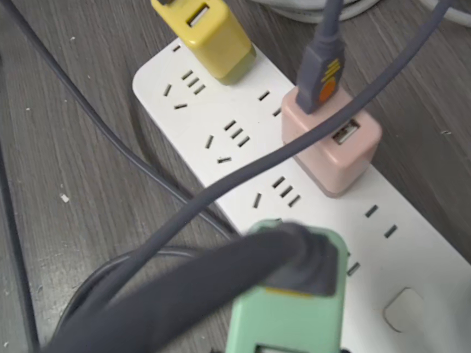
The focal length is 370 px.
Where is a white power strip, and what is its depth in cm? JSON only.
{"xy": [412, 287], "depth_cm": 16.8}
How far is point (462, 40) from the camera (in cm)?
23.9
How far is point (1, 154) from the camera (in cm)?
24.3
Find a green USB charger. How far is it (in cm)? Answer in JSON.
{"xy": [284, 332], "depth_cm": 7.8}
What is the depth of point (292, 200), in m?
0.19
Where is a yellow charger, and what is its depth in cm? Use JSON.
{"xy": [197, 13], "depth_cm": 17.2}
